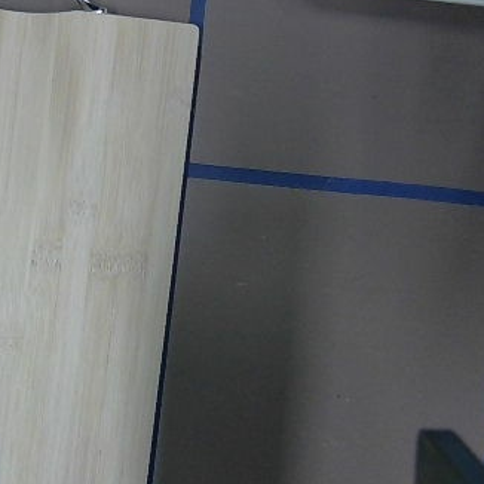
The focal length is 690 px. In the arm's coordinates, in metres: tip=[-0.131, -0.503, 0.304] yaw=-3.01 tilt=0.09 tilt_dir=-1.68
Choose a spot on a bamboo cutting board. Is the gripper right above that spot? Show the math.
Bamboo cutting board: pixel (2, 149)
Where the gripper would land: (160, 276)
Offset right in the image ≈ -0.102 m
Offset up in the image ≈ 0.087 m
Image right, in the arm's axes = (cos(yaw), sin(yaw)) = (cos(-3.01), sin(-3.01)) = (-0.991, -0.131)
Image up, in the arm's axes = (-sin(yaw), cos(yaw)) = (0.131, -0.991)
Move = offset right × image right + offset up × image up = -0.102 × (-0.991, -0.131) + 0.087 × (0.131, -0.991) = (0.112, -0.073) m
New position = tip + move = (-0.131, -0.503) + (0.112, -0.073) = (-0.019, -0.576) m
Distance to move = √(0.112² + (-0.073)²) = 0.134 m
Lined up (within 0.02 m)? 0.134 ≥ 0.02, so no
